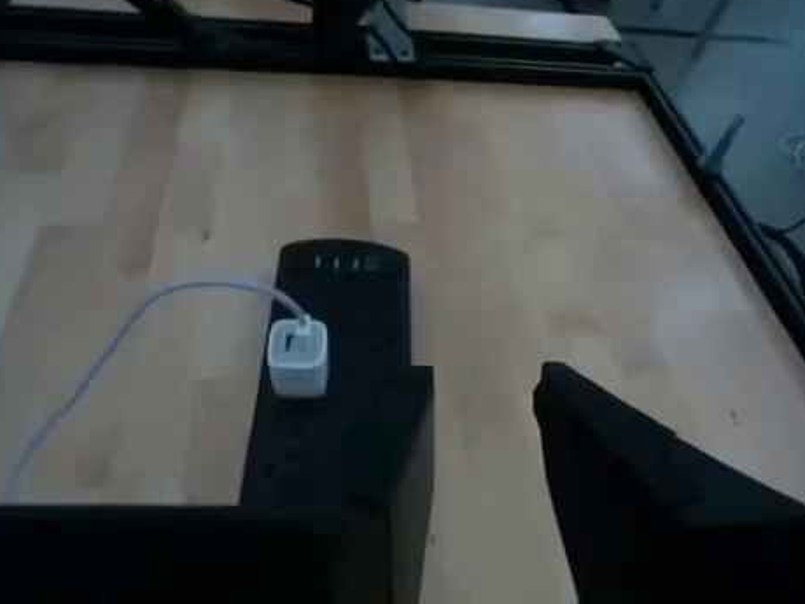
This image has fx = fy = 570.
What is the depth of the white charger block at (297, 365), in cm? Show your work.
Physical size ≈ 4.8 cm
Edge pixels: (297, 321), (297, 398)
Apparent size = 398 - 321 = 77 px
Depth = focal length · physical size / apparent size = 570 · 4.8 / 77 = 35.5 cm
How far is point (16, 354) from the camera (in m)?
0.37
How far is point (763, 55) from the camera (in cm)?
287.7
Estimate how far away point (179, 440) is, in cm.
35.2
